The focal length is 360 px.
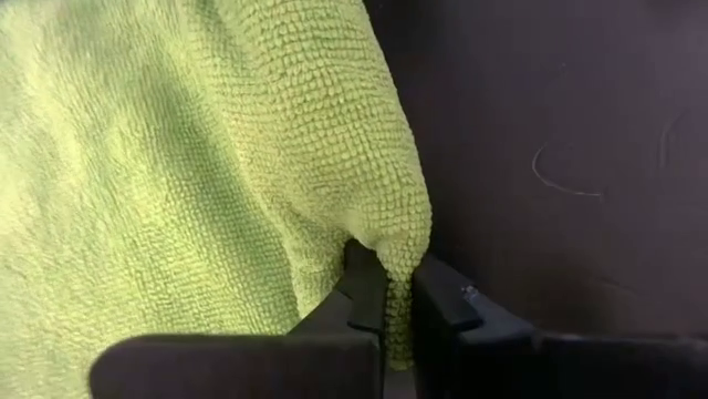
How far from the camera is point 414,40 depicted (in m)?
0.11

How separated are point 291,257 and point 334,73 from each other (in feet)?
0.17

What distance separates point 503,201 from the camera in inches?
4.06

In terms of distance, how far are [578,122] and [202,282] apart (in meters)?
0.12

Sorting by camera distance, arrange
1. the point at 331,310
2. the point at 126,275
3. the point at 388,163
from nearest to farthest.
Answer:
the point at 331,310 < the point at 388,163 < the point at 126,275

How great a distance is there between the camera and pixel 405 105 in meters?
0.11

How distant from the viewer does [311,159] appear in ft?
0.29

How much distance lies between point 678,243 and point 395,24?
0.336 ft

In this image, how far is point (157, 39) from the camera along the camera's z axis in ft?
0.37

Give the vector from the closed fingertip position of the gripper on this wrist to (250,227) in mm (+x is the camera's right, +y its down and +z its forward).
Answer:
(-43, -11, 1)

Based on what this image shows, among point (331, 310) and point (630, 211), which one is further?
point (630, 211)

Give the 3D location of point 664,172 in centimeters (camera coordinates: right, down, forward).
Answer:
(8.7, -0.9, 10.0)

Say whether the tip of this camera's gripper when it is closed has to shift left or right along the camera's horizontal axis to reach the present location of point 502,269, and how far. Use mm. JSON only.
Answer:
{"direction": "right", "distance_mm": 32}

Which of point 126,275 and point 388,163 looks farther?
point 126,275

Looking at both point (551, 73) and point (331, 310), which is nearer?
point (331, 310)

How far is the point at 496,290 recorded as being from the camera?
10.3 cm

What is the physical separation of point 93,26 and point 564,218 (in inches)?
6.29

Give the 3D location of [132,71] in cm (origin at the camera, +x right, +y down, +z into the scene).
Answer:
(-7.2, -4.2, 11.4)

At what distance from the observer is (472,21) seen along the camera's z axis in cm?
10.6

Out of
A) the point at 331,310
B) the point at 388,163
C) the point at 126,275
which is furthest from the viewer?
the point at 126,275

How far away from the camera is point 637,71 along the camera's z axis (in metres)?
0.10

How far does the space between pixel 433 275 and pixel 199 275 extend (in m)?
0.07

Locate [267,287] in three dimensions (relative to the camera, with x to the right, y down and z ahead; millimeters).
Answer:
(-27, 26, 109)

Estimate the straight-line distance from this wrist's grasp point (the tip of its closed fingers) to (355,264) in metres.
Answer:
0.03

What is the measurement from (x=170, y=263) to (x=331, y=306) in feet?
0.23

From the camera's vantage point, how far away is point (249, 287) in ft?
0.36
